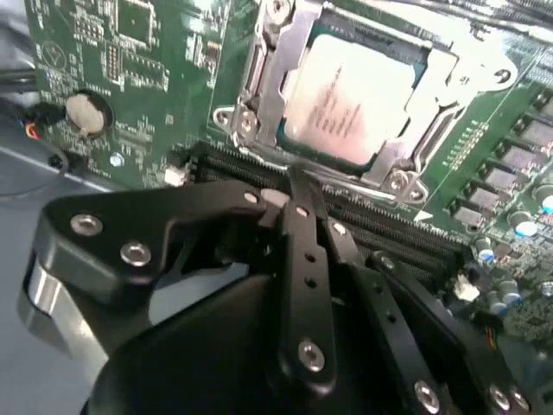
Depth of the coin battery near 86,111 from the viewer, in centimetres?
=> Maybe 16.6cm.
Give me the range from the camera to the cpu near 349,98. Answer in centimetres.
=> 13.1cm or so.
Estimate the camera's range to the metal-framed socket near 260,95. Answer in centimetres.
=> The depth is 14.1cm.
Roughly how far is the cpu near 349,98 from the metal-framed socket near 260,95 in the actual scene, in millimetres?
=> It comes to 36mm.
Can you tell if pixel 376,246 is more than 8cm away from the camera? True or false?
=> true
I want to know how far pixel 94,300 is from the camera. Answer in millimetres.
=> Approximately 70mm.
